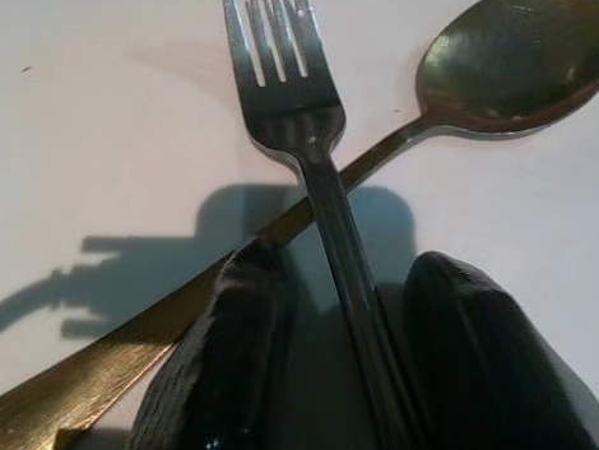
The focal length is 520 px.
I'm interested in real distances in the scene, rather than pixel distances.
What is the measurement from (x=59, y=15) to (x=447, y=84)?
0.411 feet

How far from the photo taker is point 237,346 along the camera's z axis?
2.74 inches

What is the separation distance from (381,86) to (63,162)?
8.4 centimetres

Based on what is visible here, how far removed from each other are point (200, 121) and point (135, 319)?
0.06 metres

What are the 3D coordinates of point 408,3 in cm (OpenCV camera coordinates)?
(3.3, -6.7, 15.6)

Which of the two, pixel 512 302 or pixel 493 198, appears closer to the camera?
pixel 512 302

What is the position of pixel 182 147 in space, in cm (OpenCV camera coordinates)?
(-2.9, -1.9, 13.2)

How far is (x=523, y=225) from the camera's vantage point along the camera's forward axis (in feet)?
0.37

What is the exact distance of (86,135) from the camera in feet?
0.45

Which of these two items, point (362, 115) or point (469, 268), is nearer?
point (469, 268)

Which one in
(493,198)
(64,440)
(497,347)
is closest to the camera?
(497,347)

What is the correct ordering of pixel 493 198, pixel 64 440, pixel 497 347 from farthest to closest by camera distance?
1. pixel 493 198
2. pixel 64 440
3. pixel 497 347

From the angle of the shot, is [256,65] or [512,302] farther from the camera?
[256,65]

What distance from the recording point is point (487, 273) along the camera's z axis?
0.10 metres

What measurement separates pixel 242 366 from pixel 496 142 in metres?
0.09

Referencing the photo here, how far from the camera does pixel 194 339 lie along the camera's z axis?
75mm

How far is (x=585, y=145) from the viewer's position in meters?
0.12

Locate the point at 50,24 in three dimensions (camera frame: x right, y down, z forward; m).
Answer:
(-0.079, -0.064, 0.166)

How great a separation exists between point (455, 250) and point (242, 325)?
5.4cm

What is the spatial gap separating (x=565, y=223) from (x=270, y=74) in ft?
0.26

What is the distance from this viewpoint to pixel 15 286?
0.372 feet

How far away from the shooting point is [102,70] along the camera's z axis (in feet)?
0.49

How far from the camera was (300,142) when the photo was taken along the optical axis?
123 mm
